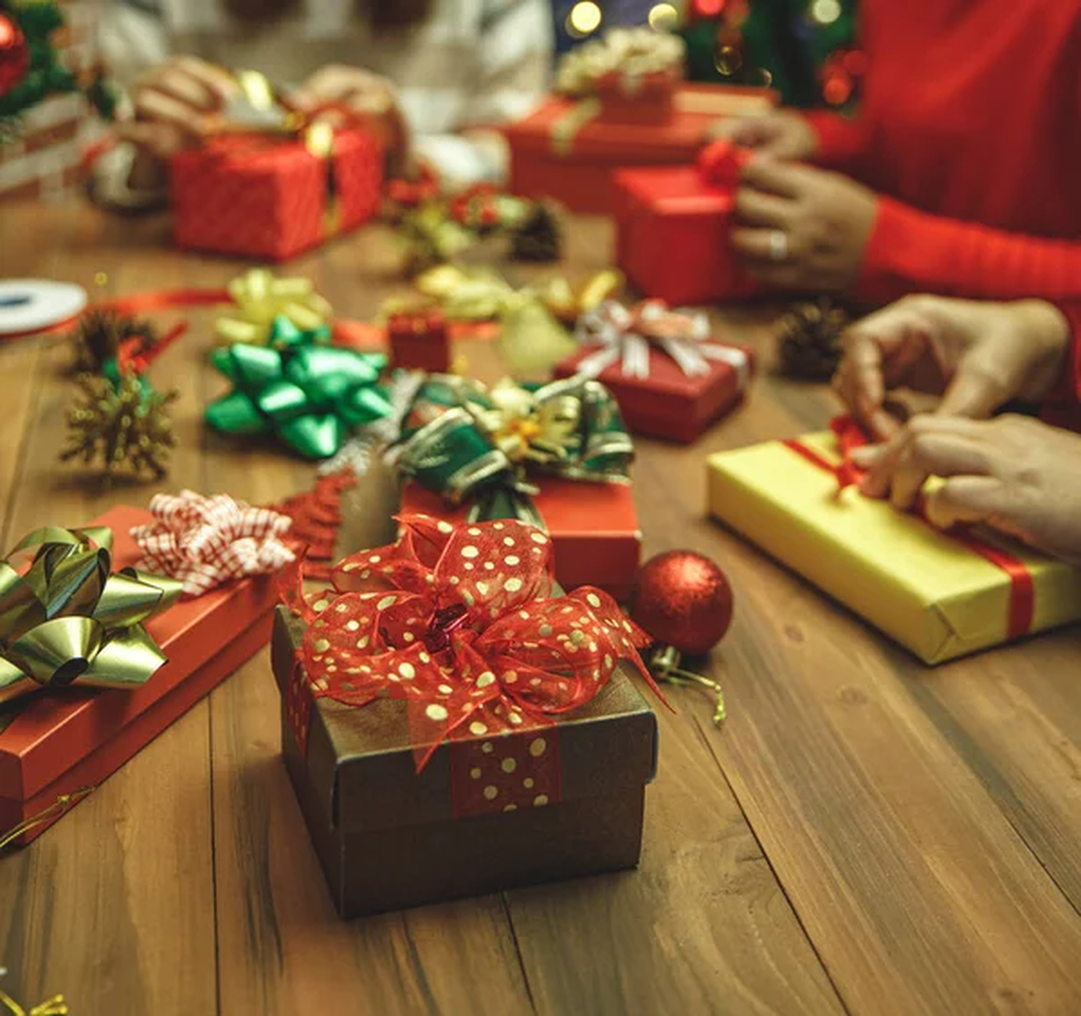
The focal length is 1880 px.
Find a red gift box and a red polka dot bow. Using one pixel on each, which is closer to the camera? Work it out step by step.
Red gift box: pixel (617, 139), depth ≈ 140.0 cm
Red polka dot bow: pixel (460, 631), depth ≈ 68.8 cm
Compare the depths: 68.8 < 140.0
Answer: red polka dot bow
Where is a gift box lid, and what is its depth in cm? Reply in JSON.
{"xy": [406, 795], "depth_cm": 64.8}
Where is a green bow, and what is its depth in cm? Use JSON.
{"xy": [510, 440], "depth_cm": 84.9}
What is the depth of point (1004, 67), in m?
1.129
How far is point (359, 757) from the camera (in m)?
0.640
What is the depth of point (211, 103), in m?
1.302
